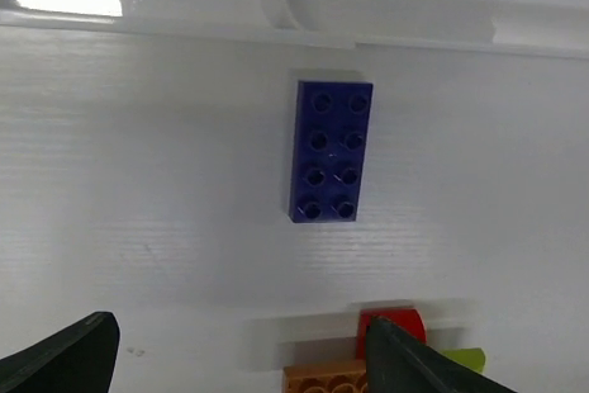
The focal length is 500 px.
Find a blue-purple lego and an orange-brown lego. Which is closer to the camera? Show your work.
Blue-purple lego: pixel (331, 151), depth ≈ 22.2 cm
Orange-brown lego: pixel (329, 391), depth ≈ 26.0 cm
Comparison: 22.2 < 26.0
Answer: blue-purple lego
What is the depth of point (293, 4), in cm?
19.7
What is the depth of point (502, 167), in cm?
24.9
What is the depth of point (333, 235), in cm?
25.1
